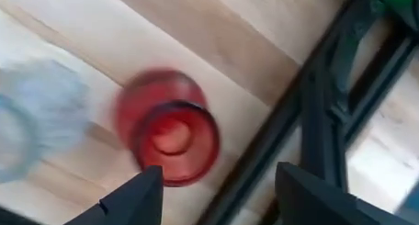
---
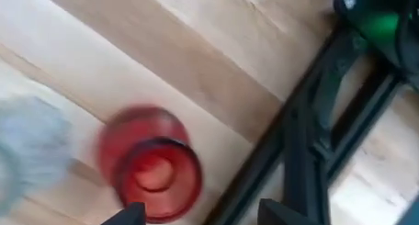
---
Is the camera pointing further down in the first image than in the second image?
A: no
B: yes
B
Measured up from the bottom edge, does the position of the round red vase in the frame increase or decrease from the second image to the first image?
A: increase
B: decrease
A
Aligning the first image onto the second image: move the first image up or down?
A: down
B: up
A
